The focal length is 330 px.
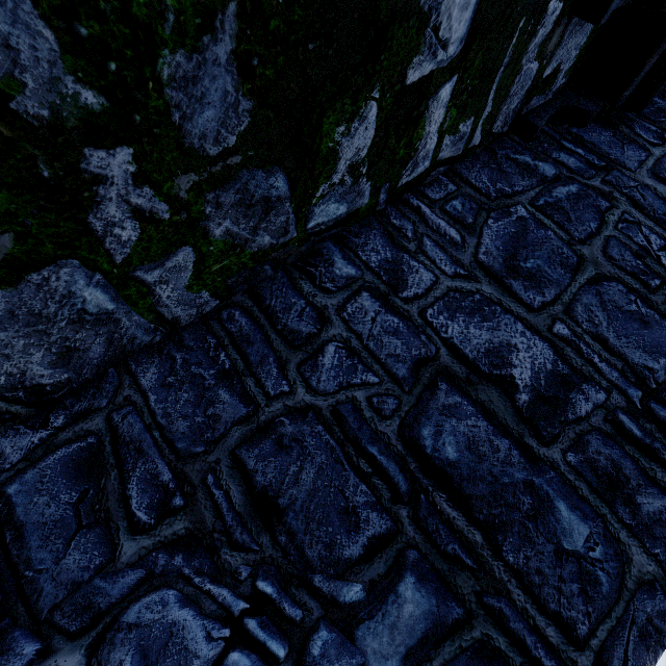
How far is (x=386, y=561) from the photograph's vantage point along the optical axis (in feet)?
5.34

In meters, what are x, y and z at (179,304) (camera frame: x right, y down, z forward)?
(-0.92, -0.17, 1.99)

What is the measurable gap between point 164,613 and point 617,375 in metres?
2.74

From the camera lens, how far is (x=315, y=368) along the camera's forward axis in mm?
2051

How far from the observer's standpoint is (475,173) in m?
2.84

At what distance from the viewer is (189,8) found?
1.04 meters

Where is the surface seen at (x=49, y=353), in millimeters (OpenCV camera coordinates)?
(-1414, 101, 1660)

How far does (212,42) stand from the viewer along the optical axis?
1.14 meters

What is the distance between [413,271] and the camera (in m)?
2.38

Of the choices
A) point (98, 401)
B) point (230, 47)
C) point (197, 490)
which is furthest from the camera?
point (98, 401)

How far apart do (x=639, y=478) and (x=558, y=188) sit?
7.29 ft

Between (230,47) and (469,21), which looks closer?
(230,47)

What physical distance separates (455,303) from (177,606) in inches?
87.4

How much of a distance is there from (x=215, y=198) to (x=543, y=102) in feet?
10.6

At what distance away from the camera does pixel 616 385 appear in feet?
6.70

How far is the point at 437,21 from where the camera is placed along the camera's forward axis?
65.2 inches

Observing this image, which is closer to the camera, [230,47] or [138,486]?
[230,47]

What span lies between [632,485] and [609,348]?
32.5 inches

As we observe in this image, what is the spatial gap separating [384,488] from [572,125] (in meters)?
3.68

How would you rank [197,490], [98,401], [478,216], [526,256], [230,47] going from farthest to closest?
[478,216], [526,256], [98,401], [197,490], [230,47]

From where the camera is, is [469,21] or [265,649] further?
[469,21]

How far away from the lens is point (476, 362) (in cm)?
209

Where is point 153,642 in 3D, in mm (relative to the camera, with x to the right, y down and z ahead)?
(-741, 1278, 1375)
